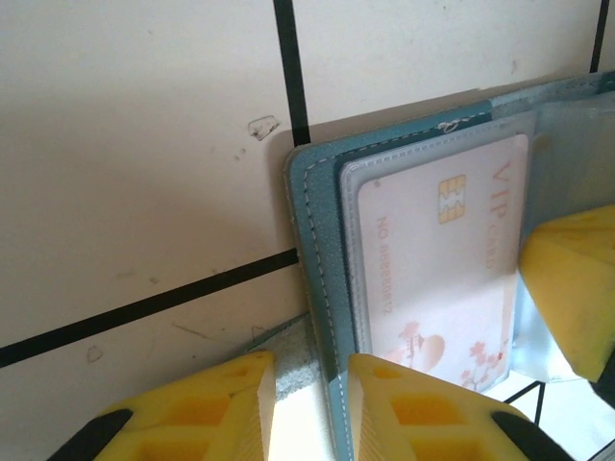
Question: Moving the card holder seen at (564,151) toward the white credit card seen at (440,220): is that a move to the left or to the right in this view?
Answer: Left

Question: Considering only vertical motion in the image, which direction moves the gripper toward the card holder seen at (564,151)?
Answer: Up

